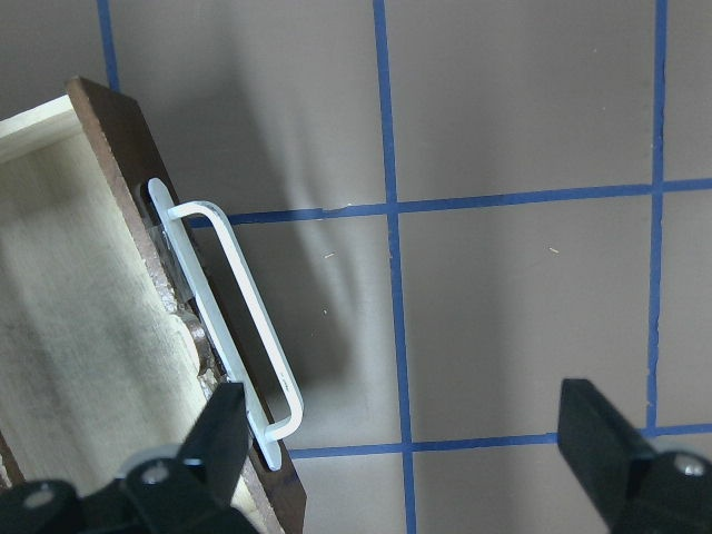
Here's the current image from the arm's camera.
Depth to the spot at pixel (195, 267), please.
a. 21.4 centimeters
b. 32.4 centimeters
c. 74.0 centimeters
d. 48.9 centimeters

b

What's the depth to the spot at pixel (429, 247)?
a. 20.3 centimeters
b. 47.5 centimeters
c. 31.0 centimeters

b

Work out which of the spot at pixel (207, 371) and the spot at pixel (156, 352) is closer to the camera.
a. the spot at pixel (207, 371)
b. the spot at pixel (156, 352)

a

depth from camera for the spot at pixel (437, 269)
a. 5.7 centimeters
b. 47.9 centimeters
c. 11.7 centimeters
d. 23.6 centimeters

b

